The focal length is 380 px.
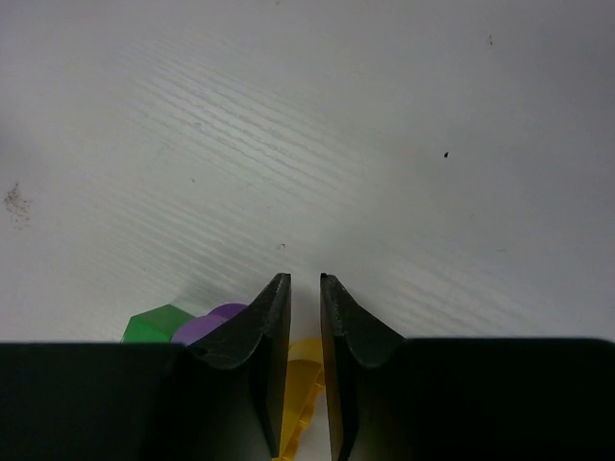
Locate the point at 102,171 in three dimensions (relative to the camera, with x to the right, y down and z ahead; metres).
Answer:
(-0.100, -0.029, 0.187)

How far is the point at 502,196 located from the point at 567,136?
0.037 metres

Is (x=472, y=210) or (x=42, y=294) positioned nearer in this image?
(x=472, y=210)

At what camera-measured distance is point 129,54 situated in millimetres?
187

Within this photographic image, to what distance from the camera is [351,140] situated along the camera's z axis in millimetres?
172

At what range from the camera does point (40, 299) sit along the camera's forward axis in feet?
0.621

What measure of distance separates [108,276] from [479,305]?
0.572 feet

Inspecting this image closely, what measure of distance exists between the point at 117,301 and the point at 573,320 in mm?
207

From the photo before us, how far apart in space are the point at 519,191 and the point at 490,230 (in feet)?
0.067

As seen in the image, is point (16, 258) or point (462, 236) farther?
point (16, 258)

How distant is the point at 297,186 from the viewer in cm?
17.4

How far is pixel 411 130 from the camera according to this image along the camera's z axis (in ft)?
0.553

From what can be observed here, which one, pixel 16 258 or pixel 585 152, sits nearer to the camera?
pixel 585 152

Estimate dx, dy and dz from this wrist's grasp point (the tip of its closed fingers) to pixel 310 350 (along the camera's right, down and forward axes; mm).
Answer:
(3, 29, 5)

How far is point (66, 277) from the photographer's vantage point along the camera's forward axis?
7.40 inches

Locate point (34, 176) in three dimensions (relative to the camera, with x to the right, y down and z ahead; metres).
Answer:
(-0.138, -0.027, 0.192)

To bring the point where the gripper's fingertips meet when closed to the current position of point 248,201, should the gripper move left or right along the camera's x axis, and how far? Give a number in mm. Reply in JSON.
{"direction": "left", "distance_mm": 26}

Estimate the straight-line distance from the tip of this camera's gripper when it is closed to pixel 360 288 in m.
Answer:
0.033

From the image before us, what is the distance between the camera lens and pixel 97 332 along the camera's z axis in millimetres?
185

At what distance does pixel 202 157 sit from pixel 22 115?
10.1cm

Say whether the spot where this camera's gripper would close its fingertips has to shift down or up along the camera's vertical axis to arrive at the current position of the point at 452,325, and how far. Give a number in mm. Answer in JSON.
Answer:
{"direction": "down", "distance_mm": 21}

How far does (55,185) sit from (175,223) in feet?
0.223

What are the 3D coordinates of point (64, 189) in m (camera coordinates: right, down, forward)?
(-0.121, -0.020, 0.189)

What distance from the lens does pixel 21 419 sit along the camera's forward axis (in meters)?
0.030

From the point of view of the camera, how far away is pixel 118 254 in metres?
0.185
